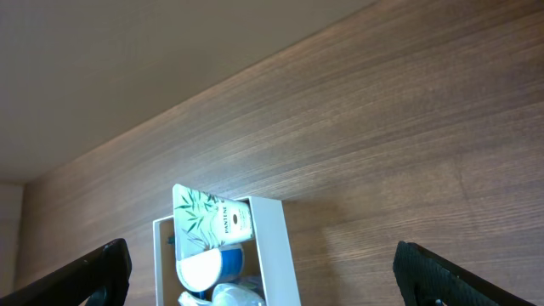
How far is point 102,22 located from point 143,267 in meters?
0.459

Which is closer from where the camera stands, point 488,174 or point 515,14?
point 488,174

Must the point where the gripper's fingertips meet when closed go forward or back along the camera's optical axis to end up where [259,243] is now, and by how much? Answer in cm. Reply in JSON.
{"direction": "forward", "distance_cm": 25.8}

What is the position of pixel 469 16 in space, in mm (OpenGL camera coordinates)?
(286, 194, -390)

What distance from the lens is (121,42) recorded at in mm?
439

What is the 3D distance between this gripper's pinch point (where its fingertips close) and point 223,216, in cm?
24.1

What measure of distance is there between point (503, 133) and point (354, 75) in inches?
8.44

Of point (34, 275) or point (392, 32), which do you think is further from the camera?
point (34, 275)

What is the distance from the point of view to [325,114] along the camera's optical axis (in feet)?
1.503

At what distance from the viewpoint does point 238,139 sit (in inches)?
20.73

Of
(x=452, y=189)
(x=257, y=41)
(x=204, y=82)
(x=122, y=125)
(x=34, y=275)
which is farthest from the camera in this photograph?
(x=34, y=275)

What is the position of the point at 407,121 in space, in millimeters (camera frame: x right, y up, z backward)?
(201, 45, -399)

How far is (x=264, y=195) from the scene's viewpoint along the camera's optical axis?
47.6 cm

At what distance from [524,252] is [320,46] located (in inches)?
15.90

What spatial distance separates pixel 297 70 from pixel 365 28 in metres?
0.131

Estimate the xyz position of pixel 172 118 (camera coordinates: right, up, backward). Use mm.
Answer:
(-219, 76, -622)

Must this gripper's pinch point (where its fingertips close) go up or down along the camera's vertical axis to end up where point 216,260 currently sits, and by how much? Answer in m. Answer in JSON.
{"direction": "down", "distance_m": 0.122}

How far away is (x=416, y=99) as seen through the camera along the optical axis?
15.73 inches

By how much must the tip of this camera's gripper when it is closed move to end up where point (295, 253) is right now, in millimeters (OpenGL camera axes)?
(41, -124, -335)

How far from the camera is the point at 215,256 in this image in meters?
0.400

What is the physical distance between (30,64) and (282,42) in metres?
0.422

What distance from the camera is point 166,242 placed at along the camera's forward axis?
1.435ft

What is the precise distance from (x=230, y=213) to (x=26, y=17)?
0.386 metres

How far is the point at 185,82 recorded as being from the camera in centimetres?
56.0

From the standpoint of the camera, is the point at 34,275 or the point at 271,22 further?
the point at 34,275

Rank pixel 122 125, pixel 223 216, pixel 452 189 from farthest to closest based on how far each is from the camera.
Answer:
pixel 122 125
pixel 452 189
pixel 223 216

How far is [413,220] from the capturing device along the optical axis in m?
0.368
